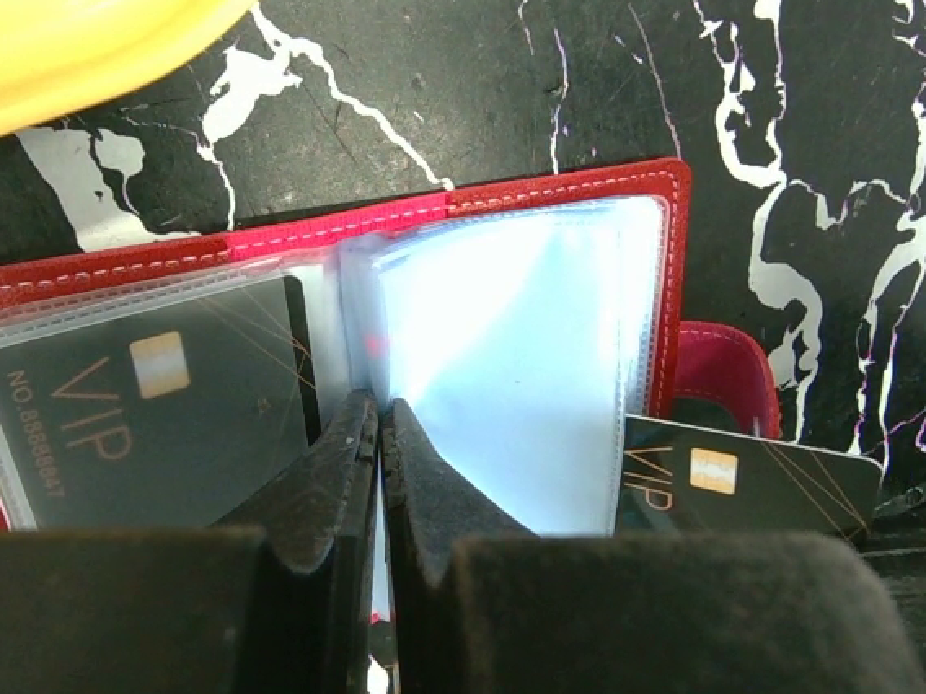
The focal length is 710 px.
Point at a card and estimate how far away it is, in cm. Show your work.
Location: (709, 479)
Opposite edges: (622, 473), (877, 495)
Apparent span = sqrt((877 - 622)^2 + (495 - 473)^2) = 256 px
True span: about 5.1 cm
Depth = focal length * true span / apparent span = 710 * 5.1 / 256 = 14.1 cm
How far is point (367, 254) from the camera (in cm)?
13.2
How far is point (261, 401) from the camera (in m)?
0.14
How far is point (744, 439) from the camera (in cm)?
14.1
